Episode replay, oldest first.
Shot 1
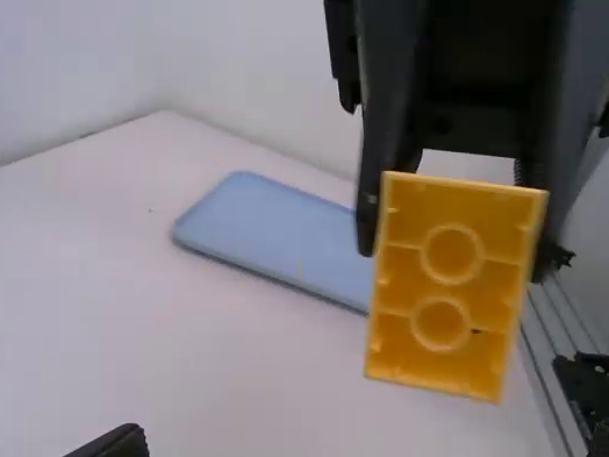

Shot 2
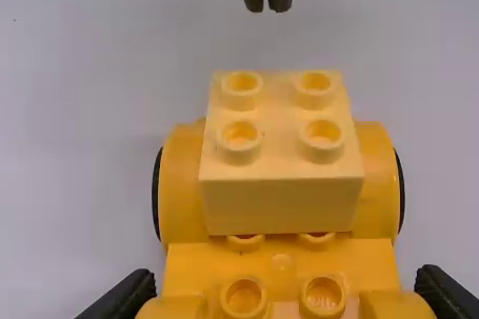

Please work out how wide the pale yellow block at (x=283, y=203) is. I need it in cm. 3.3
